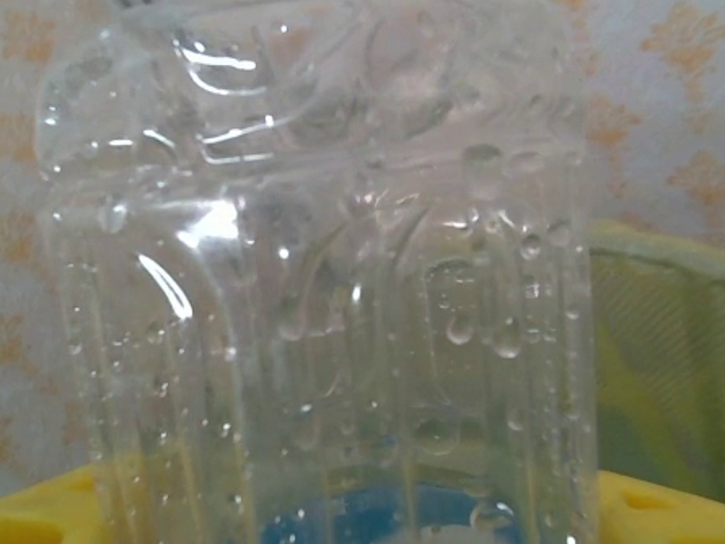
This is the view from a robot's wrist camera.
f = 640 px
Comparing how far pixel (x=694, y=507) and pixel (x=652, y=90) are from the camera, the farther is pixel (x=652, y=90).
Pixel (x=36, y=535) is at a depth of 7.2 cm.
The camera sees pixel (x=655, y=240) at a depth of 22.5 cm.
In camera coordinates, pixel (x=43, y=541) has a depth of 7.2 cm.
